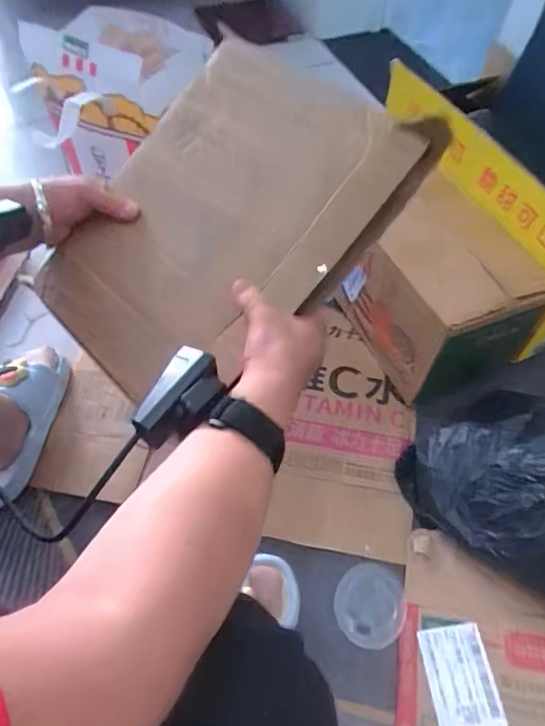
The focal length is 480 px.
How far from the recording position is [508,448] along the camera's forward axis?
1.903 feet

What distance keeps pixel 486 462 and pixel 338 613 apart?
0.863 ft

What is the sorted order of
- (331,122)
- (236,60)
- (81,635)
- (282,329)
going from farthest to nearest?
(236,60)
(331,122)
(282,329)
(81,635)

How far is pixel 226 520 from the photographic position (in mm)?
251

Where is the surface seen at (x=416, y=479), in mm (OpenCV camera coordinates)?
(193, 156, 636)

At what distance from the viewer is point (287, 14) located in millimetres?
1641

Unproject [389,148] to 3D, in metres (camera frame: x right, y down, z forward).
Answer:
(0.096, -0.176, 0.391)

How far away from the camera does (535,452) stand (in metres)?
0.552

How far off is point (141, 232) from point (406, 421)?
1.545 ft

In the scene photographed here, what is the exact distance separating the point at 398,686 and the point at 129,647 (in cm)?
46.5

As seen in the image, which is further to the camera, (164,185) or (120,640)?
(164,185)

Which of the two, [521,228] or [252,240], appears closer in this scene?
[252,240]

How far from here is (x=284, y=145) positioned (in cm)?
42.3

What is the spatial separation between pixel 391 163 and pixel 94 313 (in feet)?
0.974

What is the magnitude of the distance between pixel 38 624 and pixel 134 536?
0.052m

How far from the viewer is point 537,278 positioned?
0.633m

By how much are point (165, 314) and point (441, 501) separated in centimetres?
41.3

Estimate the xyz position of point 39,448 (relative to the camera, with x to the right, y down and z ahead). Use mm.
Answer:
(-353, 129, 720)

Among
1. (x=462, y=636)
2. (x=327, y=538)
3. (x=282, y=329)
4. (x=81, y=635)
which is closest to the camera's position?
(x=81, y=635)

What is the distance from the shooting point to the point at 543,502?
0.506 m

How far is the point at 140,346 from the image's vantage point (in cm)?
42.9

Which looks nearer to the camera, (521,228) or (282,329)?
(282,329)

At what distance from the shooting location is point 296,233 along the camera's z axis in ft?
1.327
